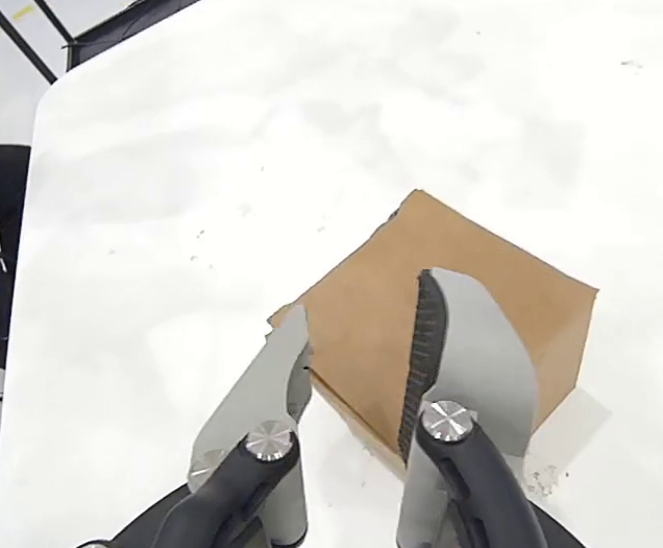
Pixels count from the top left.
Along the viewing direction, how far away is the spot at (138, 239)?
Roughly 38 centimetres from the viewpoint.
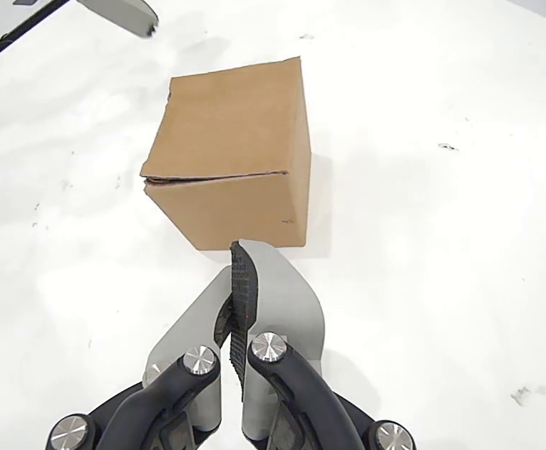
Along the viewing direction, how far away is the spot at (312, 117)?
Roughly 29 centimetres from the viewpoint.
